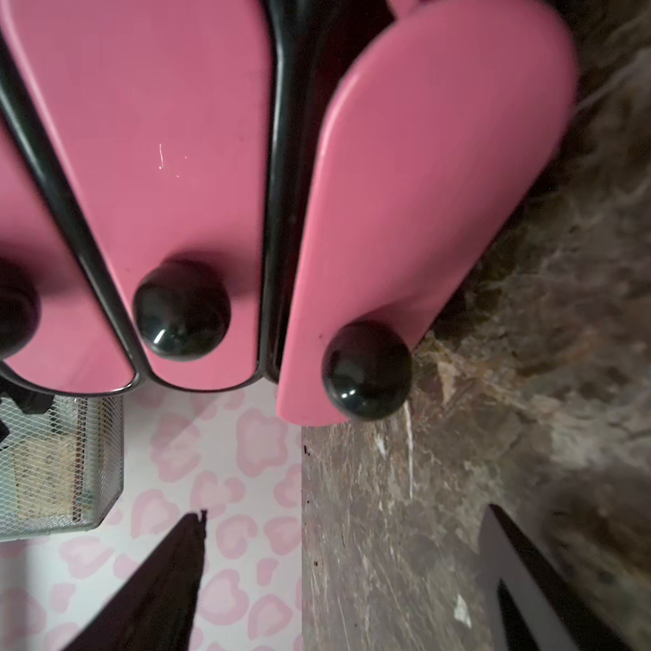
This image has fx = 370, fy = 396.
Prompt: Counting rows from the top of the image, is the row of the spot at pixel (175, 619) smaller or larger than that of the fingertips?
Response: larger

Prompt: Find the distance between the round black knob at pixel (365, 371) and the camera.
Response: 112 mm

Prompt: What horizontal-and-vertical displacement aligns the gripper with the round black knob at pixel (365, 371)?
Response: 9 mm to the right / 26 mm up

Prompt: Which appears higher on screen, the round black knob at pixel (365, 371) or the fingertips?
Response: the round black knob at pixel (365, 371)

